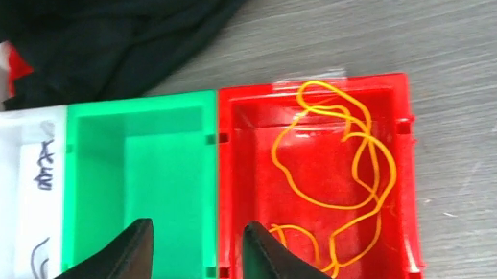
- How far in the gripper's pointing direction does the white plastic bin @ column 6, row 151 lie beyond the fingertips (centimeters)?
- Something like 20.4 cm.
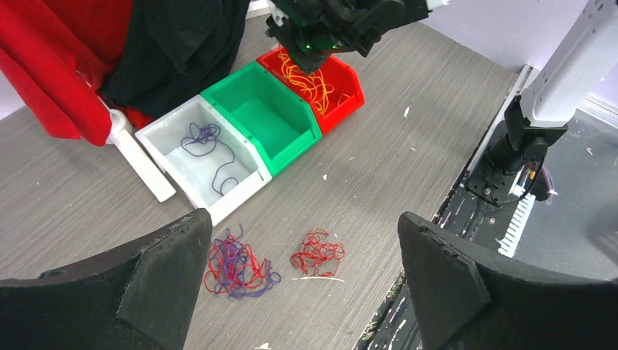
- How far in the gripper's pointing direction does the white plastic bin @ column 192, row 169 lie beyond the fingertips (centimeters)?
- Something like 27.4 cm.
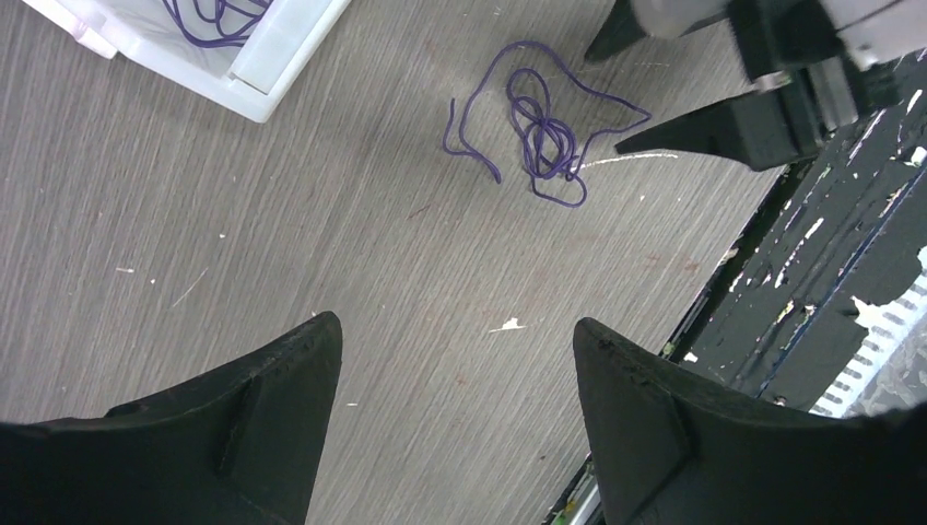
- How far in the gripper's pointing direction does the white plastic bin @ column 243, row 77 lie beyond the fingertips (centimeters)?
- Something like 13.0 cm.
